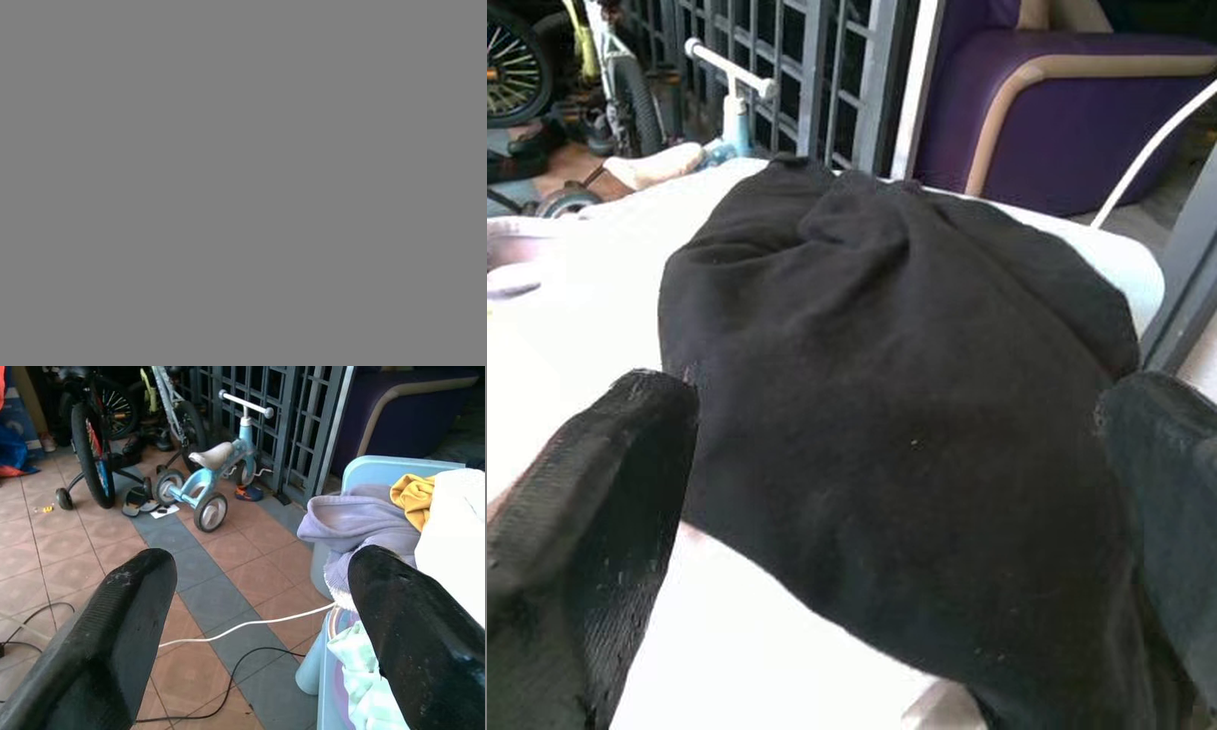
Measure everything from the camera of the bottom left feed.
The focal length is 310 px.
[request] From the viewpoint of this shot, is pixel (83, 380) under 80 cm away? Format: JSON
[reply] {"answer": false}
[request] Depth of pixel (266, 431) minus depth of pixel (78, 549), in centimetres? Format: JSON
[reply] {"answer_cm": 26.9}
[request] How far is the yellow scrap seen at (414, 496) away from pixel (78, 549), in centimetres? Format: JSON
[reply] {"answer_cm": 125.4}
[request] Which is nearer in depth, pixel (399, 683) or the yellow scrap seen at (414, 496)? Format: JSON
[reply] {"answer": "pixel (399, 683)"}
[request] Please tell me the depth of pixel (118, 621) as seen from the camera. Report lengths in centimetres. Format: JSON
[reply] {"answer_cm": 6.3}
[request] Pixel (355, 662) or pixel (217, 479): which one is nearer the camera? Format: JSON
[reply] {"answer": "pixel (355, 662)"}
